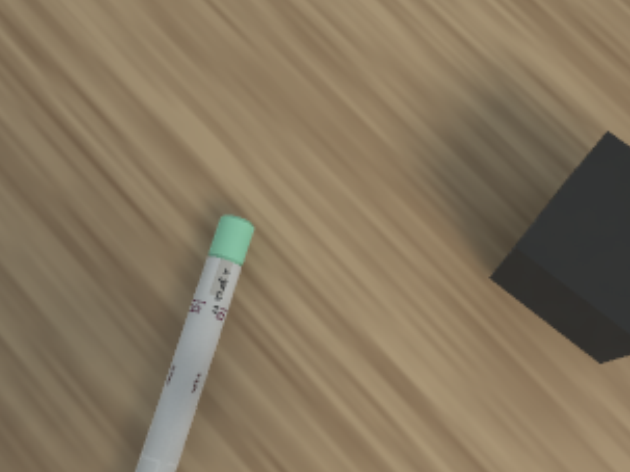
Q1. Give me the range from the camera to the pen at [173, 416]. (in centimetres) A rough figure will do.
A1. 22 cm

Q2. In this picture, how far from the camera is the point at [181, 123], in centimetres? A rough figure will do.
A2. 25 cm

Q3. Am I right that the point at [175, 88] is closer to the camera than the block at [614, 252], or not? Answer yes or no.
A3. no

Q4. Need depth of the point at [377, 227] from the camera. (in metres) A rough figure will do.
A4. 0.24 m

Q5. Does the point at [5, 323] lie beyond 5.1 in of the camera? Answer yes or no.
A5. yes

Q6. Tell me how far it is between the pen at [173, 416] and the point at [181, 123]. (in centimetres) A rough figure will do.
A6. 9 cm

